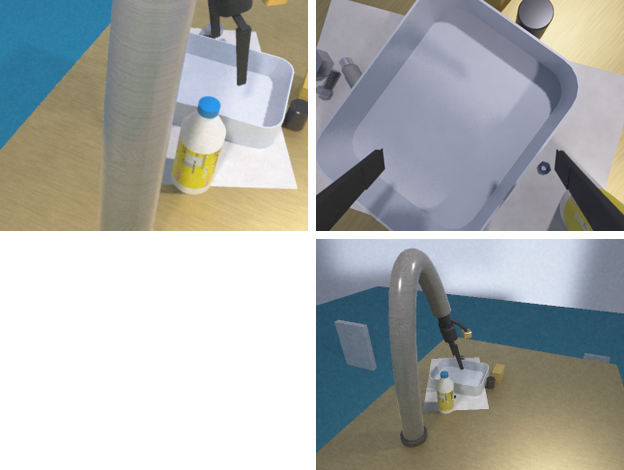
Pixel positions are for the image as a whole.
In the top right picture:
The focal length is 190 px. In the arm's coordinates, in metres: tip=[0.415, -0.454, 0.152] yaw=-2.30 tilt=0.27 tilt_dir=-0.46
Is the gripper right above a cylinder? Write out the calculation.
Cylinder: pixel (535, 14)
Where the gripper would land: (484, 133)
Error right in the image ≈ 0.054 m
Error up in the image ≈ 0.129 m
Image right, in the arm's axes = (cos(yaw), sin(yaw)) = (cos(-2.30), sin(-2.30)) = (-0.666, -0.746)
Image up, in the arm's axes = (-sin(yaw), cos(yaw)) = (0.746, -0.666)
Move = error right · image right + error up · image up = 0.054 · (-0.666, -0.746) + 0.129 · (0.746, -0.666) = (0.060, -0.126) m
New position = tip + move = (0.415, -0.454) + (0.060, -0.126) = (0.475, -0.580) m
Length of the move = √(0.060² + (-0.126)²) = 0.140 m
Lined up (within 0.02 m)? 0.140 ≥ 0.02, so no
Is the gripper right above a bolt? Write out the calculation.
Bolt: pixel (328, 83)
Where the gripper would land: (484, 133)
Error right in the image ≈ -0.199 m
Error up in the image ≈ 0.059 m
Image right, in the arm's axes = (cos(yaw), sin(yaw)) = (cos(-2.30), sin(-2.30)) = (-0.666, -0.746)
Image up, in the arm's axes = (-sin(yaw), cos(yaw)) = (0.746, -0.666)
Move = error right · image right + error up · image up = -0.199 · (-0.666, -0.746) + 0.059 · (0.746, -0.666) = (0.177, 0.109) m
New position = tip + move = (0.415, -0.454) + (0.177, 0.109) = (0.592, -0.345) m
Length of the move = √(0.177² + 0.109²) = 0.208 m
Lined up (within 0.02 m)? 0.208 ≥ 0.02, so no
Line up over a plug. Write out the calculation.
Plug: pixel (350, 71)
Where the gripper would land: (484, 133)
Error right in the image ≈ -0.166 m
Error up in the image ≈ 0.074 m
Image right, in the arm's axes = (cos(yaw), sin(yaw)) = (cos(-2.30), sin(-2.30)) = (-0.666, -0.746)
Image up, in the arm's axes = (-sin(yaw), cos(yaw)) = (0.746, -0.666)
Move = error right · image right + error up · image up = -0.166 · (-0.666, -0.746) + 0.074 · (0.746, -0.666) = (0.166, 0.075) m
New position = tip + move = (0.415, -0.454) + (0.166, 0.075) = (0.581, -0.379) m
Length of the move = √(0.166² + 0.075²) = 0.182 m
Lined up already (within 0.02 m)? 0.182 ≥ 0.02, so no
